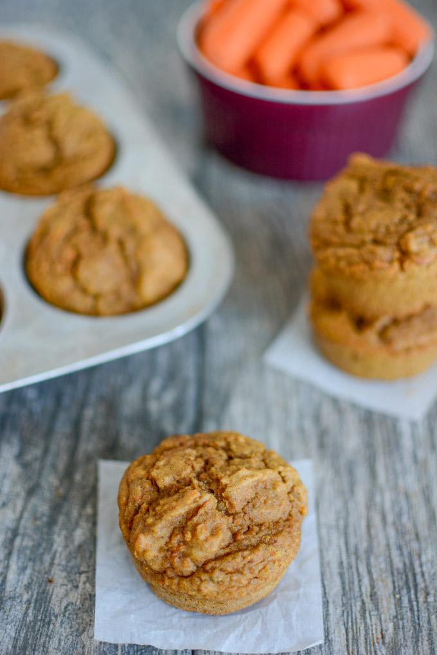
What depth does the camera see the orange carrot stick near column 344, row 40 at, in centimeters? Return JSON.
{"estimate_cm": 48.7}
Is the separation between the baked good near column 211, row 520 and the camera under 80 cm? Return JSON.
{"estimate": true}
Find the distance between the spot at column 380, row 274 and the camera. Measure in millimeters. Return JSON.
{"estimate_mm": 390}
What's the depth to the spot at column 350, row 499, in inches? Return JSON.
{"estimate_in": 15.9}
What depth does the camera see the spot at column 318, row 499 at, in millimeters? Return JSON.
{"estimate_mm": 403}
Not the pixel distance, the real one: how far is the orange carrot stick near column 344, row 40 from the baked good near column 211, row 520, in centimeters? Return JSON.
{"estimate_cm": 25.8}
